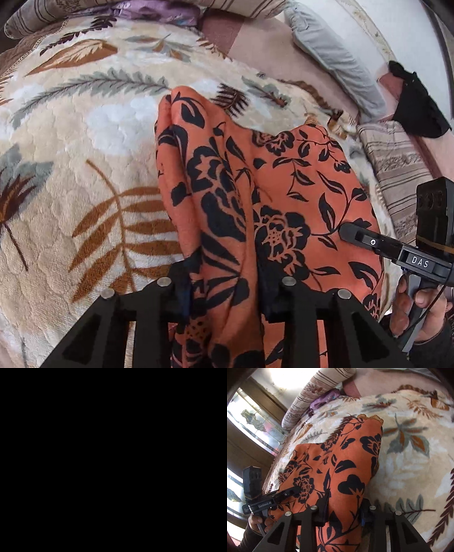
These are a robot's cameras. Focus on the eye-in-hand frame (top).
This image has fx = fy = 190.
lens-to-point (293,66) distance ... 49 cm
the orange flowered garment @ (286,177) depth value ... 18 cm
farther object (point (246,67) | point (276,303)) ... point (246,67)
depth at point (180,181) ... 10 cm
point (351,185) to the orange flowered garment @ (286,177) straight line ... 8 cm
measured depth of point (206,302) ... 8 cm
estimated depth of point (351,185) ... 18 cm
